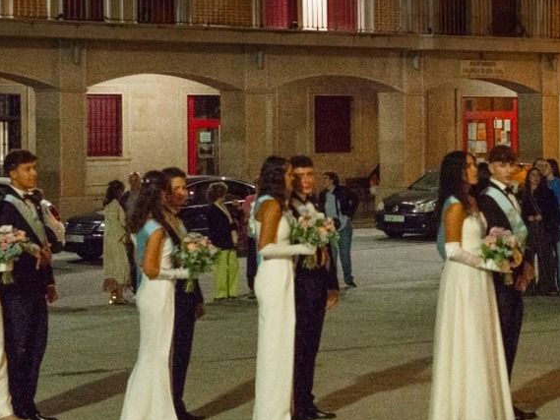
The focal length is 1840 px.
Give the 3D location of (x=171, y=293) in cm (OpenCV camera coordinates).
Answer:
(-67, 52, 1166)

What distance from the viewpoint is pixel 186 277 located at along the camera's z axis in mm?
11704

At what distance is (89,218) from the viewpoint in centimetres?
2885

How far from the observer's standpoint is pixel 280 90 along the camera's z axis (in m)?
39.2

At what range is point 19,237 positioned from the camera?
38.0ft

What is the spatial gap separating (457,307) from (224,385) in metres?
3.02

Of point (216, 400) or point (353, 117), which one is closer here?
point (216, 400)

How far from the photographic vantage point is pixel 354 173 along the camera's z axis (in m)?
41.2

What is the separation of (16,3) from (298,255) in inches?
908

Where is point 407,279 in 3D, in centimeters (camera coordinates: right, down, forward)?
(168, 92, 2423)

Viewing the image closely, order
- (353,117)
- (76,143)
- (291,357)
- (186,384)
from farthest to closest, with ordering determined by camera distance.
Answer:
(353,117), (76,143), (186,384), (291,357)

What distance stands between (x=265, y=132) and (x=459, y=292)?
25929 mm

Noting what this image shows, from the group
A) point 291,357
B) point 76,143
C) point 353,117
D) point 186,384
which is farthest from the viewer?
point 353,117

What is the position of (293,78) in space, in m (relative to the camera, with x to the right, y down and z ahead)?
(0.28, -2.69, 37.58)

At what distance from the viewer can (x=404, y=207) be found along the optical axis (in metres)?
34.0

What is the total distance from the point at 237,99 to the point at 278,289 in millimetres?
25431

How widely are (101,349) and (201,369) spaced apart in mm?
1938

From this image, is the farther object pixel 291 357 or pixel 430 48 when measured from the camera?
pixel 430 48

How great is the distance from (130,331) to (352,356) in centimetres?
315

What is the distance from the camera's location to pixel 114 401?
43.0 feet

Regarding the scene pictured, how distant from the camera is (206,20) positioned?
36.5 meters

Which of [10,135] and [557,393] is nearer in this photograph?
[557,393]

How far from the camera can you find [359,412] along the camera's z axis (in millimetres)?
12280
